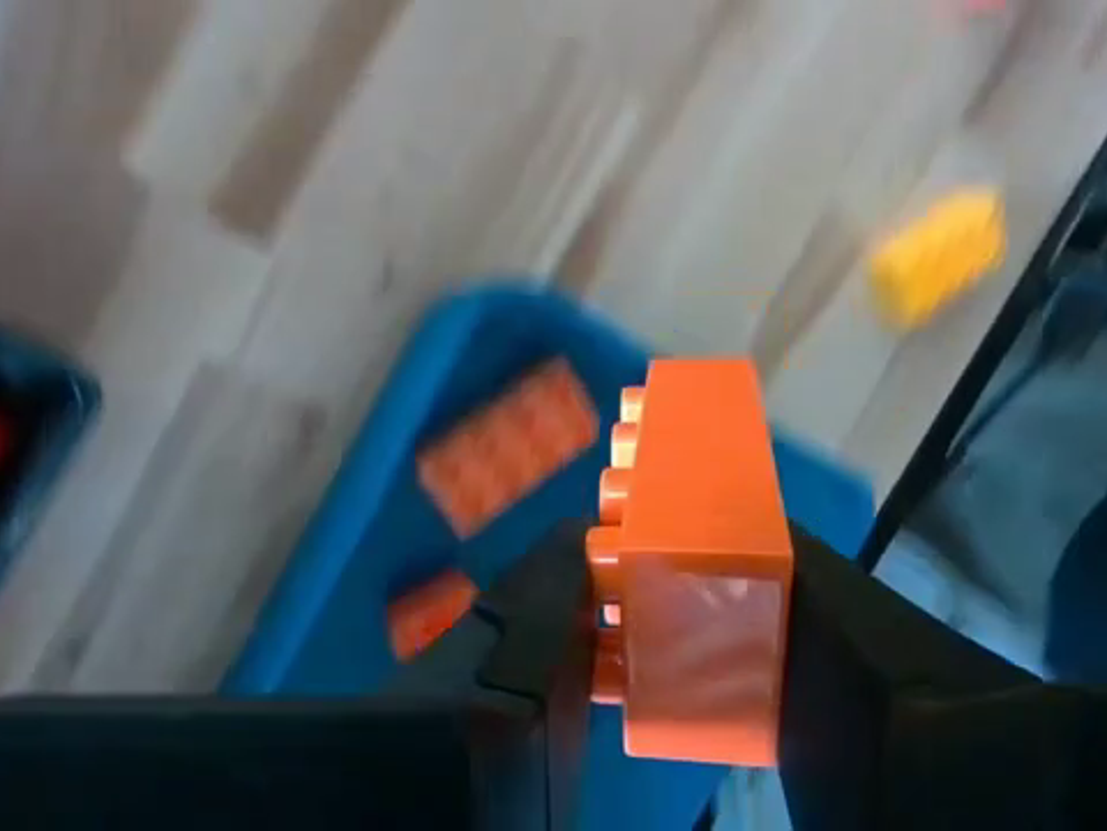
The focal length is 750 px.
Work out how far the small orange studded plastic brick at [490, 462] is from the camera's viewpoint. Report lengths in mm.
267 mm
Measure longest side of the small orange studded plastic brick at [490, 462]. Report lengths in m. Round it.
0.07 m
